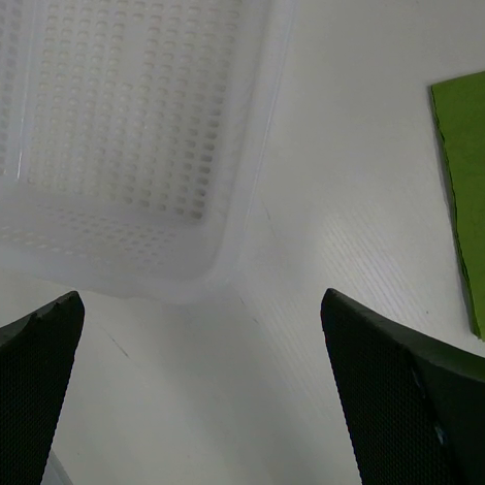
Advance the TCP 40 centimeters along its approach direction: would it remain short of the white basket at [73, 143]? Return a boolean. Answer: False
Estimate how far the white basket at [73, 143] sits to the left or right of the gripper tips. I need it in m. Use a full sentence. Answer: The sideways correction needed to align the end effector with the white basket at [73, 143] is 0.111 meters to the left.
